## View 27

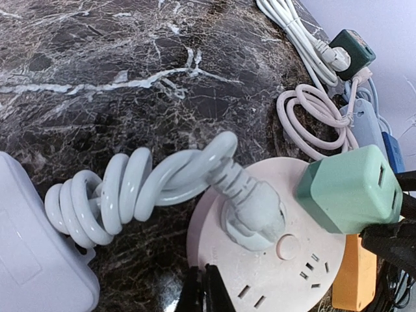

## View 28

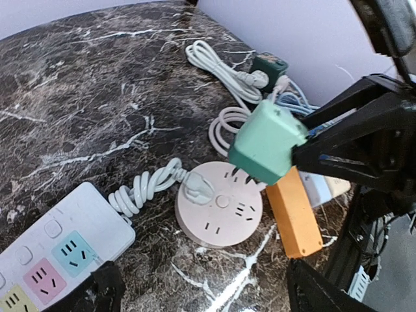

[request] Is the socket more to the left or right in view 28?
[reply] left
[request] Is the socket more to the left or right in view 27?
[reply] right
